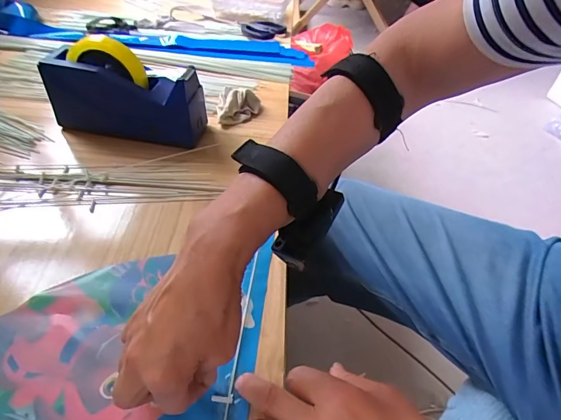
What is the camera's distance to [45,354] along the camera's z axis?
1.073ft

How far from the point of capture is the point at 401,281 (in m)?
0.456

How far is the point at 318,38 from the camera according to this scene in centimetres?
148.4

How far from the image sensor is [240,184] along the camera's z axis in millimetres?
267

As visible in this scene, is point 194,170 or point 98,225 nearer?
point 98,225

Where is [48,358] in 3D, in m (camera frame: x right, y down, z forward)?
(-0.200, 0.128, 0.324)

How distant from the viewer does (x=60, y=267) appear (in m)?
0.390

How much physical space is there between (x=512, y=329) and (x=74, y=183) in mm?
518

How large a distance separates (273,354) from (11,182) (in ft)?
1.280

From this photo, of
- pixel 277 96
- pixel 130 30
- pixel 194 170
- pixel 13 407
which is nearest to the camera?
pixel 13 407

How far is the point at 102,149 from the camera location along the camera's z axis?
0.522m

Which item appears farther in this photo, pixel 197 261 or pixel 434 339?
pixel 434 339

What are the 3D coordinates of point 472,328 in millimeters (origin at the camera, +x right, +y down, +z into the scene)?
(201, 124, 392)

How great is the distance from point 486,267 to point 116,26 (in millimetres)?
802

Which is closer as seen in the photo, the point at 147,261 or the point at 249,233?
the point at 249,233

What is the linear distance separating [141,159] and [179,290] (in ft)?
1.024

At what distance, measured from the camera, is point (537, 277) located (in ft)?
1.250

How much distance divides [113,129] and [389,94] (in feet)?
1.323

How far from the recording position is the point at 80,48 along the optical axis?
48.2 centimetres

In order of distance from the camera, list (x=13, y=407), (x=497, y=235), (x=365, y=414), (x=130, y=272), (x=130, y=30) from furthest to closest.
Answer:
(x=130, y=30), (x=497, y=235), (x=130, y=272), (x=13, y=407), (x=365, y=414)

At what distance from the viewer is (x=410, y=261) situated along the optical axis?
0.453 metres

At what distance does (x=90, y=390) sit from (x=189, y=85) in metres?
0.361

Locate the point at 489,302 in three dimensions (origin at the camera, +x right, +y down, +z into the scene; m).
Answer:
(0.218, 0.096, 0.393)
